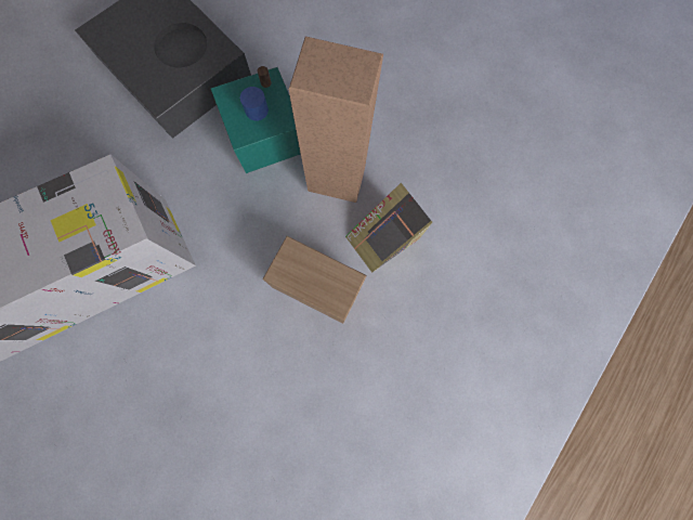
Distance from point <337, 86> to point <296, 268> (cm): 13.2 cm
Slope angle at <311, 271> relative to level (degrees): 0°
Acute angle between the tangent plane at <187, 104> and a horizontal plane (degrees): 90°
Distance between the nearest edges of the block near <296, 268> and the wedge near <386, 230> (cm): 1.4 cm
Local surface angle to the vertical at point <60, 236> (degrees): 90°
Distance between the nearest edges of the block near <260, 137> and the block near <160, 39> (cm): 1.6 cm
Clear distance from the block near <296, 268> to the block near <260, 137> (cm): 8.5 cm
